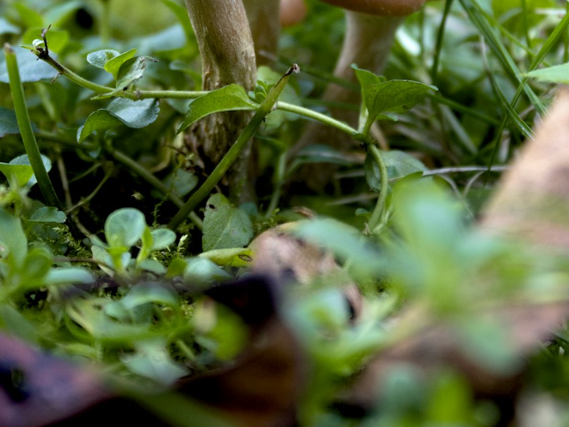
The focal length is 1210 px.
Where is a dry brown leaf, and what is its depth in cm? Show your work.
Pixel: (297, 261)
Edges: (255, 239), (360, 294)
Span in pixels = √((360 − 255)² + (294 − 239)²) = 119 px
Physical span ≈ 2.2 cm
Depth = focal length × physical span / span in pixels = 1210 × 2.2 / 119 = 22.4 cm
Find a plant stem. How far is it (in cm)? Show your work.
Pixel: (111, 90)
Edges: (34, 54), (204, 94)
Span in pixels = √((204 − 34)² + (94 − 54)²) = 175 px
Physical span ≈ 3.3 cm
Depth = focal length × physical span / span in pixels = 1210 × 3.3 / 175 = 22.8 cm
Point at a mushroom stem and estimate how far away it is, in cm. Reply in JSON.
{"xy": [218, 47], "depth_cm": 25.2}
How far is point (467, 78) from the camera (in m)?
0.297
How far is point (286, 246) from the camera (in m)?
0.225
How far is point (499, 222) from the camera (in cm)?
19.7
